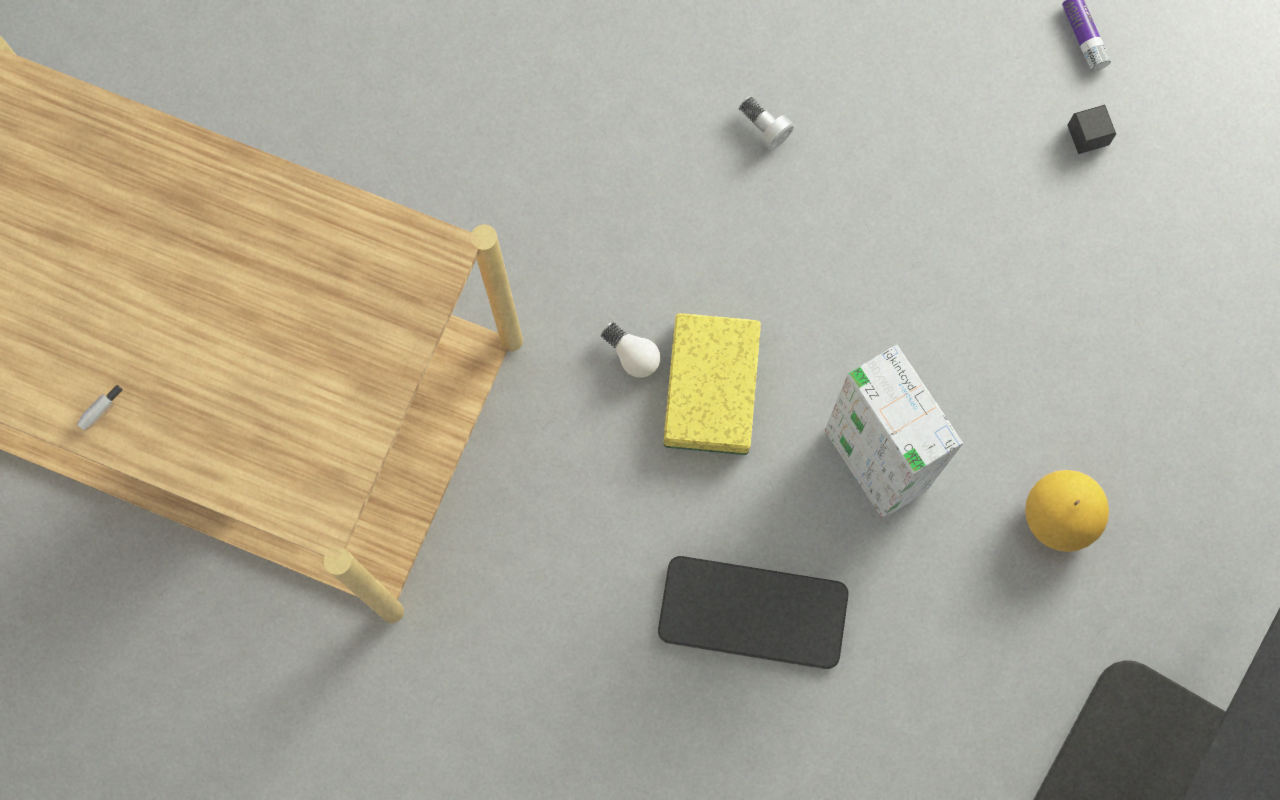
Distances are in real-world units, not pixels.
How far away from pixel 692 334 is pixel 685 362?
0.95 inches

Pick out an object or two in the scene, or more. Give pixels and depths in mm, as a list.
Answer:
- bulb (632, 351): 1463 mm
- plug (98, 409): 1205 mm

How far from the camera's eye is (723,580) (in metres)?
1.441

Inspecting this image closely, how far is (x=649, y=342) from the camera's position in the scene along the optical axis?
57.86 inches

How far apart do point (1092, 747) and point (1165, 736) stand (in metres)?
0.058

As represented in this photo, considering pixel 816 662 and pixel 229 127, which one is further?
pixel 229 127

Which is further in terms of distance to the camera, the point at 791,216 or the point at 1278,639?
the point at 791,216

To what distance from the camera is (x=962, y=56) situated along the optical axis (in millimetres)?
1556

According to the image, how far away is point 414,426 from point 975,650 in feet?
1.581

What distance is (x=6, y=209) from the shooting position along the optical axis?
1.251 metres

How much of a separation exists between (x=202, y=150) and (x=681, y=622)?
513mm

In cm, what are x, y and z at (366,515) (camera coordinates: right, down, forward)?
(-21.9, 9.2, 145.5)

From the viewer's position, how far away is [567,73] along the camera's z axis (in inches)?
61.20

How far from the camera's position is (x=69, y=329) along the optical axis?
4.036ft

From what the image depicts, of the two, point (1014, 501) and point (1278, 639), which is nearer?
point (1278, 639)

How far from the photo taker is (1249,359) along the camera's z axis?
1490 millimetres

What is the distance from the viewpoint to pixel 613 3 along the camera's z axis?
1570 mm

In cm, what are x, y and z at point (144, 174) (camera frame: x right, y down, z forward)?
(-34.2, -15.6, 125.7)
